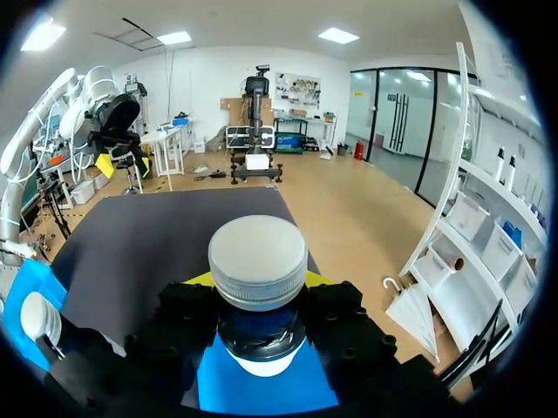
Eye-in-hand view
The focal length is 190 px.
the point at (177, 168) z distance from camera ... 2.59 m
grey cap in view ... True
